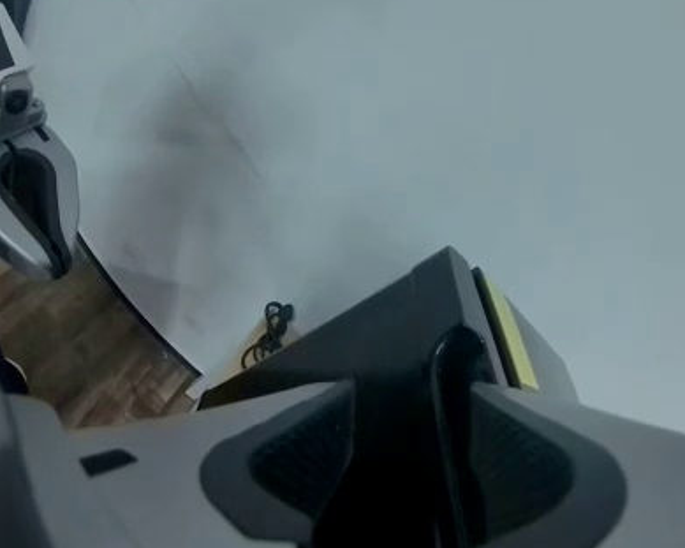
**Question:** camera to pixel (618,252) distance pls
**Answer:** 30.5 cm

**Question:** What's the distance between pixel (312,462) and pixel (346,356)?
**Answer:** 7.4 cm

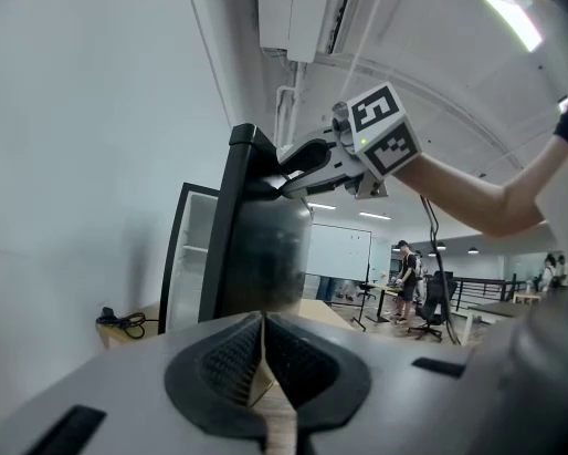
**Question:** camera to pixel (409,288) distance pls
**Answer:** 315.9 cm

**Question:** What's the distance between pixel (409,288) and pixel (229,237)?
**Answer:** 432.2 cm

